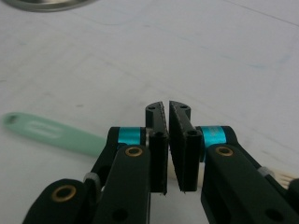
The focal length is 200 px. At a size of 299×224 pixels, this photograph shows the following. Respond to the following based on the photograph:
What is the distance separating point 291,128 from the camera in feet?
0.431

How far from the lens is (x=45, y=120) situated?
5.28 inches

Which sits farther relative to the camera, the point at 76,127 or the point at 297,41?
the point at 297,41

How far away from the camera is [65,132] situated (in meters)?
0.130

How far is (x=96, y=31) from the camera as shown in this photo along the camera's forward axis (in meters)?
0.179

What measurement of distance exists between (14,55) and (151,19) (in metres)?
0.123

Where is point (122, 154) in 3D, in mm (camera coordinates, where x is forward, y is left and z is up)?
(68, 9, -14)

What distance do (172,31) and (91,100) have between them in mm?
95

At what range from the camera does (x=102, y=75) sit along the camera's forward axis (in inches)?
6.05

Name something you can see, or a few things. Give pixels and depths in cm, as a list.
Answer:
- green handle [54, 132]: 13.0 cm

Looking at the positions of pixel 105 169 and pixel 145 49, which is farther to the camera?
pixel 145 49

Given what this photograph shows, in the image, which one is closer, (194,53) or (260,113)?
(260,113)

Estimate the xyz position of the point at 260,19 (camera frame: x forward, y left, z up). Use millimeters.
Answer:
(187, -102, 85)

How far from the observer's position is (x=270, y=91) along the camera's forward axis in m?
0.146

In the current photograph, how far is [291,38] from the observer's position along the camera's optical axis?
17.3 centimetres

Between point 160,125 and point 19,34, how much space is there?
0.171 m

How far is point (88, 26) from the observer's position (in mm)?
182

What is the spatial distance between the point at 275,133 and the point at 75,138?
0.416ft
